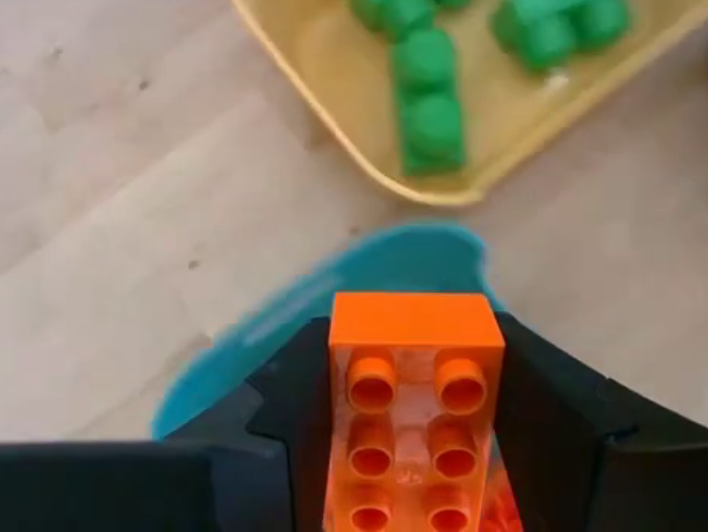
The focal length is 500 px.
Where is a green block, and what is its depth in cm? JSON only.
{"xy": [423, 55], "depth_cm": 23.3}
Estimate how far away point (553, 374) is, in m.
0.075
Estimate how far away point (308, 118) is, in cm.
27.0
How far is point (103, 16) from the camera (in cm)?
27.6
